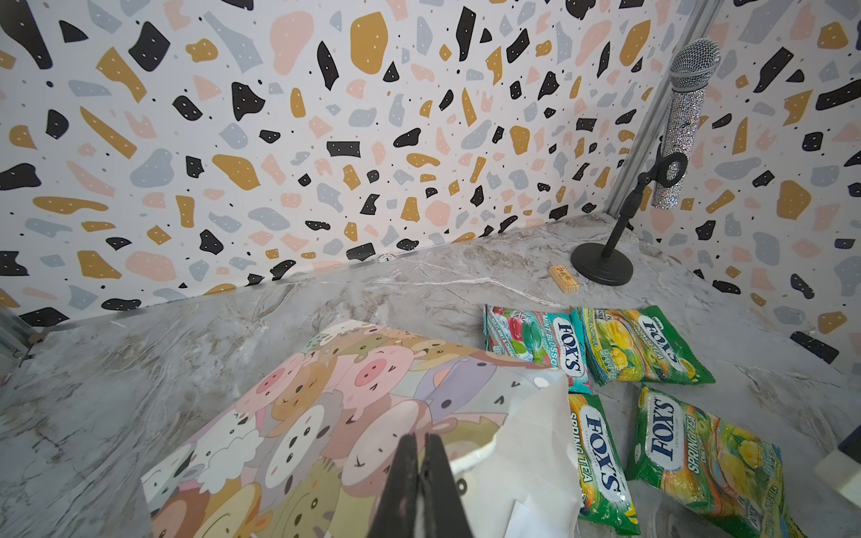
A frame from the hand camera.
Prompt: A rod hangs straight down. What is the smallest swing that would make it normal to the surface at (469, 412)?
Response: About 46 deg.

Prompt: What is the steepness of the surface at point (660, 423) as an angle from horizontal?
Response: About 17 deg.

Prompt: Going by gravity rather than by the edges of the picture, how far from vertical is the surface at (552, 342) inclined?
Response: About 80 deg.

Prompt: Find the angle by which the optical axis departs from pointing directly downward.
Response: About 50 deg.

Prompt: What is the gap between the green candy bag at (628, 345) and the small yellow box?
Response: About 74 millimetres.

